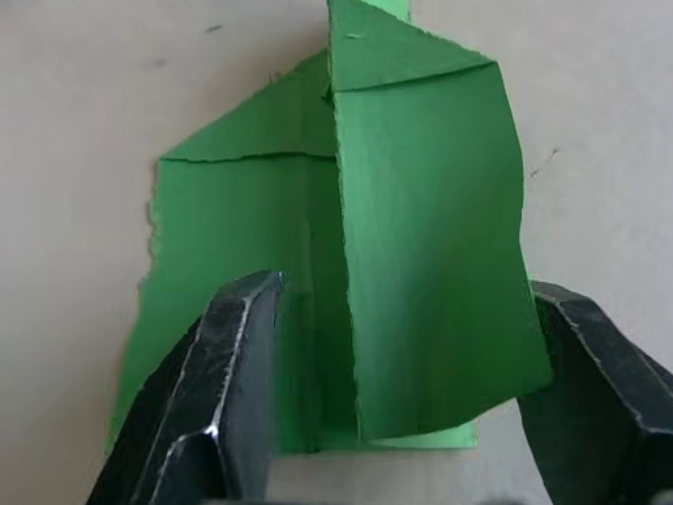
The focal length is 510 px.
Is it the surface at <566, 326> or the surface at <371, 61> that's closer to the camera? Reply in plain English.
Answer: That's the surface at <566, 326>.
How far does the camera sit from the surface at <561, 11>? Reply in plain English.
Answer: 16cm from the camera.
I'd like to know the distance between the surface at <561, 11> and the surface at <393, 158>. Reply in plain English.
Answer: Estimated: 10cm.
Which is nearer in depth, the surface at <393, 158> or the surface at <626, 390>? Reply in plain English.
Answer: The surface at <626, 390>, by the look of it.
If I drew a straight line from the surface at <121, 55> to the surface at <566, 326>, how long would it be? Reply in plain English.
Answer: That's roughly 15cm.
How far does the surface at <200, 212> sit from the surface at <371, 61>? Reply in plain English.
Answer: 5cm or so.
What distance separates the surface at <200, 212> from the camera? Reply in plain English.
Answer: Roughly 12cm.
